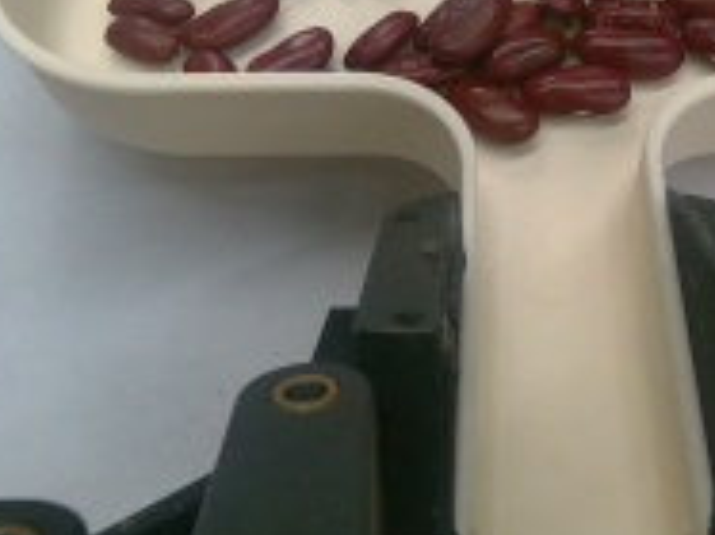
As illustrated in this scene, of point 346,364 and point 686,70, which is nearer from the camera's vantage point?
point 346,364

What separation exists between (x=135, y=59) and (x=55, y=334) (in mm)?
45

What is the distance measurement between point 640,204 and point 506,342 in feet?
0.078

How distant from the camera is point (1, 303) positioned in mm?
139

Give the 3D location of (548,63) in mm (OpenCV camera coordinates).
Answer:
(28, -30, 118)

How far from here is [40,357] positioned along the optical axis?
0.439 ft

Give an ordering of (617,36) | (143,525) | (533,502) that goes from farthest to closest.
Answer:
(617,36) > (533,502) > (143,525)

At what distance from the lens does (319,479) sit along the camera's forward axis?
0.062 meters

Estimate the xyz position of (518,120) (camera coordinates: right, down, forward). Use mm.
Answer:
(22, -20, 111)

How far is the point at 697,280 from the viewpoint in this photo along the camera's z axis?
0.082 m

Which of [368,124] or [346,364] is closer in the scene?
[346,364]

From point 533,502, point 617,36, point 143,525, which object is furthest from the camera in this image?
point 617,36

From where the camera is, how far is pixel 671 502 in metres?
0.085

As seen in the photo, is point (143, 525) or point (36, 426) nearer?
point (143, 525)

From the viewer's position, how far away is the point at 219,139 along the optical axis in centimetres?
11.3

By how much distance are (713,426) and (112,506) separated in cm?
8.3

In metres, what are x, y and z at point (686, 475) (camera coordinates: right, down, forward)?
(0.035, 0.022, 0.084)

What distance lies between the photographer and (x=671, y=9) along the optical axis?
0.123 m

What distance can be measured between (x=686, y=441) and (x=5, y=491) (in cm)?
9.4

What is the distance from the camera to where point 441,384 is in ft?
0.243

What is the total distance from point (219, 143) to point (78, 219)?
0.135 ft

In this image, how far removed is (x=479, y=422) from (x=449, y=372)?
20 mm

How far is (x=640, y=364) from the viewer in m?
0.094
